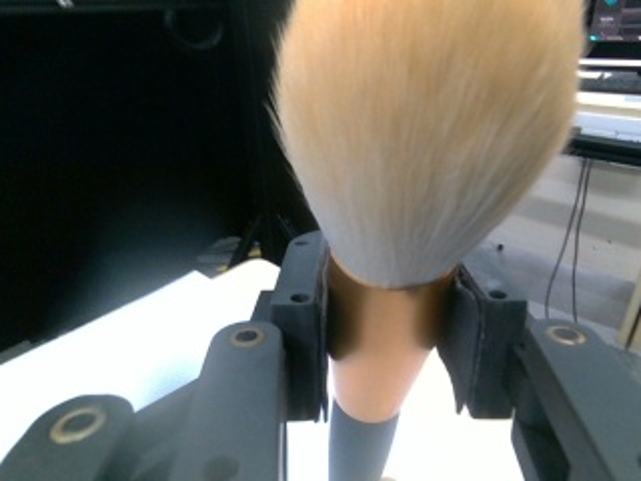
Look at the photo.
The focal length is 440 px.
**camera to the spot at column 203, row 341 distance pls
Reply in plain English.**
48.0 cm from the camera.

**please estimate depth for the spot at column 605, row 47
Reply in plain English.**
It's 134.9 cm away.

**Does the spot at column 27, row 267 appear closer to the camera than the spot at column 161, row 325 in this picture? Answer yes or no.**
No.

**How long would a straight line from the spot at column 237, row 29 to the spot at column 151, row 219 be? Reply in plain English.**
That's roughly 57.4 cm.

